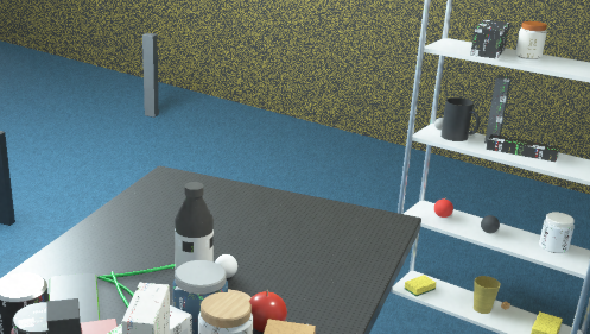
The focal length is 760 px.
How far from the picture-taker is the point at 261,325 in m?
1.12

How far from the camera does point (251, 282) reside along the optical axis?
4.184ft

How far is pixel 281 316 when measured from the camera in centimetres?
112.5

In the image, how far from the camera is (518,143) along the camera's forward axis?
2328 mm

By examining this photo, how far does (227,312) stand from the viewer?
964mm

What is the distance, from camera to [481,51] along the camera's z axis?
224.9cm

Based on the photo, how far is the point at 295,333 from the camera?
1.05 m

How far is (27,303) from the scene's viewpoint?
3.267 ft

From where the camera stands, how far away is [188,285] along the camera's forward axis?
1.05 m
